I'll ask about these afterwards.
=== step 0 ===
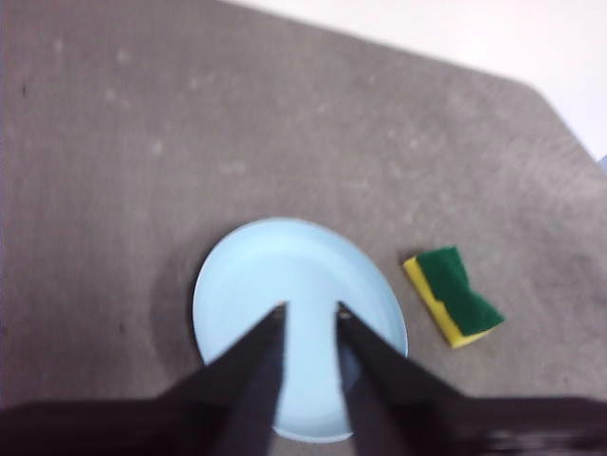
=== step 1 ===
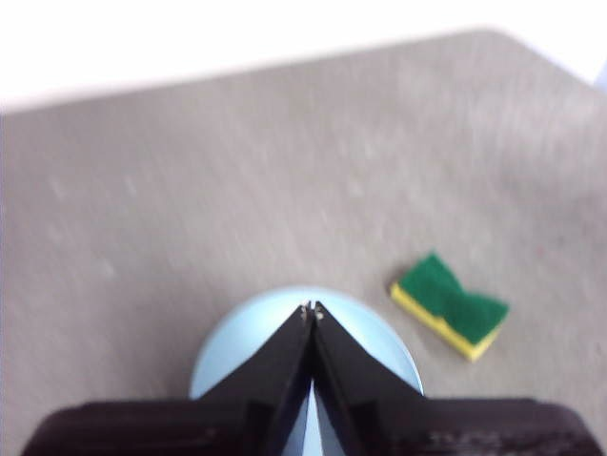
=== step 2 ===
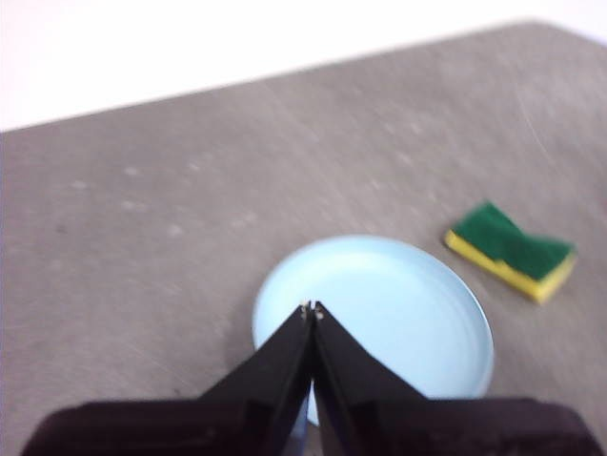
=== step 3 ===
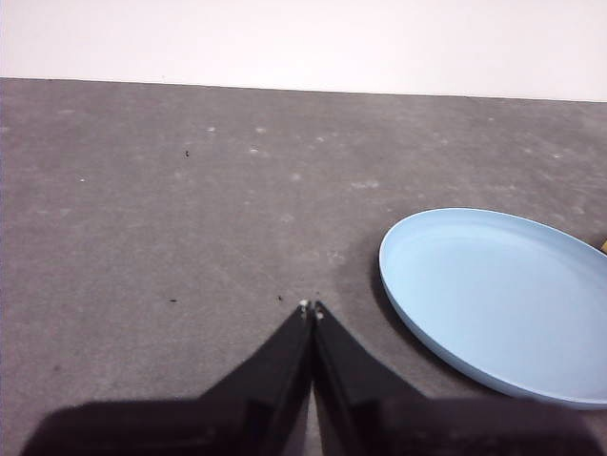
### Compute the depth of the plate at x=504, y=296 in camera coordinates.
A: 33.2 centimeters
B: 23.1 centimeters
A

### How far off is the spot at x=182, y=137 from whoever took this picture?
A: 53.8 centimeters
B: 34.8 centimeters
A

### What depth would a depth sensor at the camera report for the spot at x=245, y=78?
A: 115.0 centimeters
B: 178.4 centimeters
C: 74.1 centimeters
C

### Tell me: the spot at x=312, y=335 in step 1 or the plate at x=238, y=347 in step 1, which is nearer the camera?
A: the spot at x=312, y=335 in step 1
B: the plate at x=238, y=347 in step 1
A

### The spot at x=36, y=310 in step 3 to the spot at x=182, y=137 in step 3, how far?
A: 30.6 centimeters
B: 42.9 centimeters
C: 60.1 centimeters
A

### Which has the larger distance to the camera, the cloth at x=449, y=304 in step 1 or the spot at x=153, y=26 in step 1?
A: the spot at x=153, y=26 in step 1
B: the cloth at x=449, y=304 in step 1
A

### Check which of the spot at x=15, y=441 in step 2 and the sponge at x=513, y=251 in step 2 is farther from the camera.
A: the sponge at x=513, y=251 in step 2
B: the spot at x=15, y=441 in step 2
A

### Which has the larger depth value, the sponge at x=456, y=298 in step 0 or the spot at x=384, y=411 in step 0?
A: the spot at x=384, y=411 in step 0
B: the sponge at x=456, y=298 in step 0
B

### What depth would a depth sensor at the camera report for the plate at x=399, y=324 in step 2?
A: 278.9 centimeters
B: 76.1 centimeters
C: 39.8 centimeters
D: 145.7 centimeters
C

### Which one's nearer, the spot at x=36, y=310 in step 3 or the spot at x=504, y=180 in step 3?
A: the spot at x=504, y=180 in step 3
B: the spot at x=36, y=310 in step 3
B

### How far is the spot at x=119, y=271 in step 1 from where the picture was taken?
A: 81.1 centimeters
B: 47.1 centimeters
B

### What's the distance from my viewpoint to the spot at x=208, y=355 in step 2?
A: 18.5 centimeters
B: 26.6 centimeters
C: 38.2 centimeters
C

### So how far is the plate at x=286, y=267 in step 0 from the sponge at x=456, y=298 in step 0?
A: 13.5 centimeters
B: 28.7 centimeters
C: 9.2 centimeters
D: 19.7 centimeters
D

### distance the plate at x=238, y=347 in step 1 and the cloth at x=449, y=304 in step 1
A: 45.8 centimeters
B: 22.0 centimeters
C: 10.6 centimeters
B

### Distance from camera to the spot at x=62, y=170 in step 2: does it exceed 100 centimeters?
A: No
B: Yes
A

